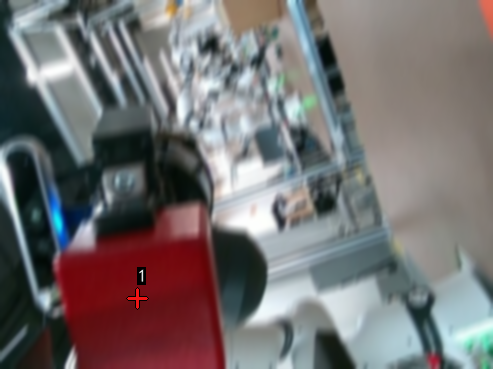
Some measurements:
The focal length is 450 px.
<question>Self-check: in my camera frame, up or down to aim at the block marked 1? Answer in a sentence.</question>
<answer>In this camera frame, the fingers aim at the block marked 1 once they move up.</answer>
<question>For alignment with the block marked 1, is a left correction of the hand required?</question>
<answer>yes</answer>
